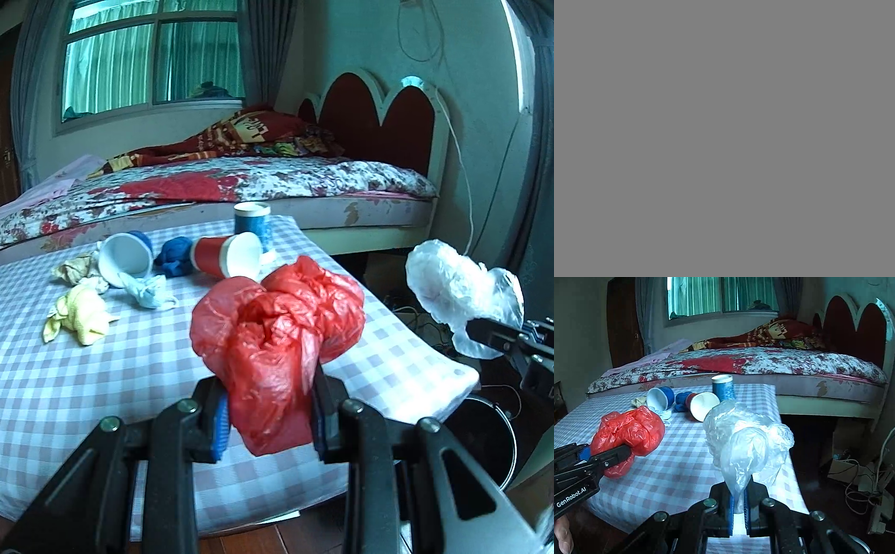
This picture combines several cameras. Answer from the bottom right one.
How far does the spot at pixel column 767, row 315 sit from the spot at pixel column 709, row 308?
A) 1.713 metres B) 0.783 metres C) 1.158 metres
B) 0.783 metres

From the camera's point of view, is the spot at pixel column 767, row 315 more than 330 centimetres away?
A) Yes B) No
B) No

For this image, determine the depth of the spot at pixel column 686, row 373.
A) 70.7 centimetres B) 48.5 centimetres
A) 70.7 centimetres

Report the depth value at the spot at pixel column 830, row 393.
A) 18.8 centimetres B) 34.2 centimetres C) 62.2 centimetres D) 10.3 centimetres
C) 62.2 centimetres

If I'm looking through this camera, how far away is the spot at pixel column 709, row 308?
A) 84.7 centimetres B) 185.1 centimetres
B) 185.1 centimetres

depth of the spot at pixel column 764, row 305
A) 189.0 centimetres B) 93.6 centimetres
A) 189.0 centimetres

